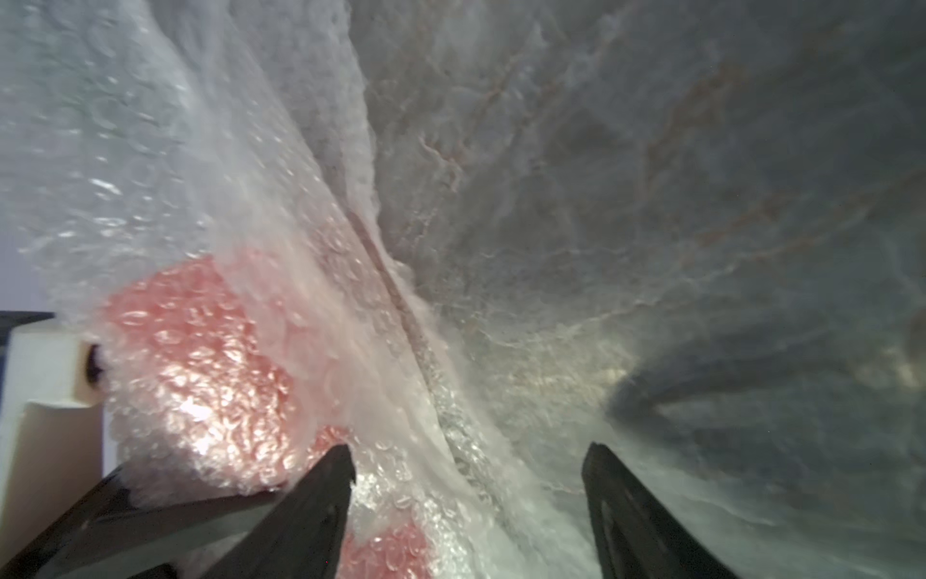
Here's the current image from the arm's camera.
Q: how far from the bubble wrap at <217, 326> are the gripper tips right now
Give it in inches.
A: Approximately 4in
